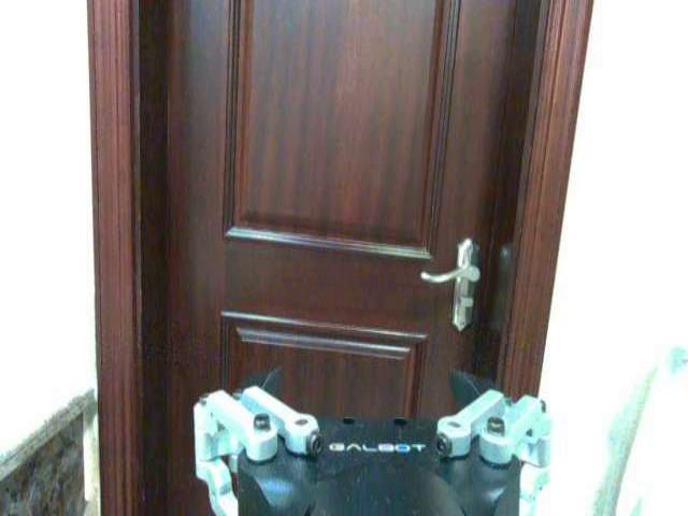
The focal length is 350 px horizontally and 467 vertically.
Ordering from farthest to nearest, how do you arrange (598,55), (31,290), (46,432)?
(31,290) → (598,55) → (46,432)

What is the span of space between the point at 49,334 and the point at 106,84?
371 millimetres

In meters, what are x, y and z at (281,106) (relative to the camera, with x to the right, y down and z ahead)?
(-0.140, -0.238, 0.720)

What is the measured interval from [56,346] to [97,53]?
0.416 metres

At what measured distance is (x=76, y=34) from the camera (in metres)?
0.622

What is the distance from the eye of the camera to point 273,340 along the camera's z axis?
30.40 inches

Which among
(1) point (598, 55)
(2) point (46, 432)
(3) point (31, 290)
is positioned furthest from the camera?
(3) point (31, 290)

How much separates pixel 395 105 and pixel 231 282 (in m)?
0.443

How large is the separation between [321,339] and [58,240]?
1.729 feet

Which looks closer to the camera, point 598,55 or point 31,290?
point 598,55

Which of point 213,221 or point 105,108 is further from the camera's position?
point 213,221

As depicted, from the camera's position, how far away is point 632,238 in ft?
2.113

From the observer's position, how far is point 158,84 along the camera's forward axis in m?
0.672

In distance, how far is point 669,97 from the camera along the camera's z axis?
61.6cm

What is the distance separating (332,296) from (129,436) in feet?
1.486

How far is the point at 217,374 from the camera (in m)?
0.784

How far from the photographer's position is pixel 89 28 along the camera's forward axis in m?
0.603

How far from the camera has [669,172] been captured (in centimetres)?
63.0

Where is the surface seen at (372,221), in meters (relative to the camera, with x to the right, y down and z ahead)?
(0.049, -0.063, 0.744)

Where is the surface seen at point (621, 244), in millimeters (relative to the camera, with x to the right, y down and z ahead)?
(504, -23, 646)

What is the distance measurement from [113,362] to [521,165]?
0.821m

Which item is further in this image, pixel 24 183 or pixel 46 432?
pixel 24 183

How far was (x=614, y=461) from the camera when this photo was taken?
694mm
